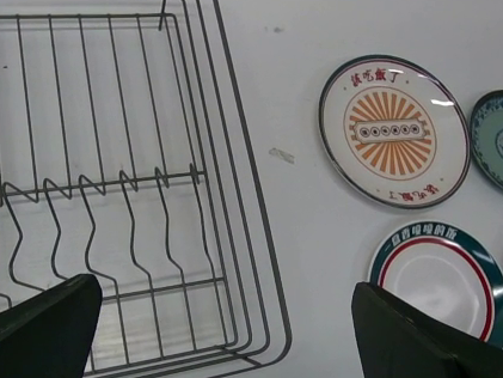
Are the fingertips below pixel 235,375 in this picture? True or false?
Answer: False
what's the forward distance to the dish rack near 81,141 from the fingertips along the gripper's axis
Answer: 29.1 centimetres
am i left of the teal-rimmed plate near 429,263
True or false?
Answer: True
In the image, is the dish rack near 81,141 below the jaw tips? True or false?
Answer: False
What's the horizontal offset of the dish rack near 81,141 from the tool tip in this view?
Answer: Left by 16.0 centimetres
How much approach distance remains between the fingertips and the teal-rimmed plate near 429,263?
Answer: 23.4 centimetres
